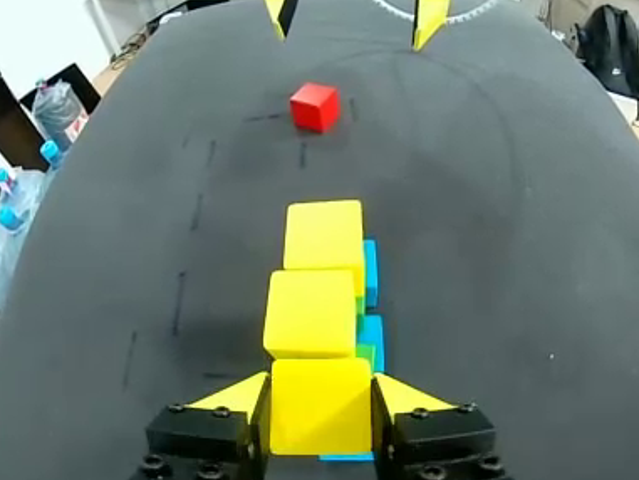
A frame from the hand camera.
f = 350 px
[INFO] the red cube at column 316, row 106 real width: 4.1 centimeters
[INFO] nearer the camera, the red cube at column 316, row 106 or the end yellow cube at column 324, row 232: The end yellow cube
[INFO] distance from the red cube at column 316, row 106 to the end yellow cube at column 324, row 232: 17.7 centimeters
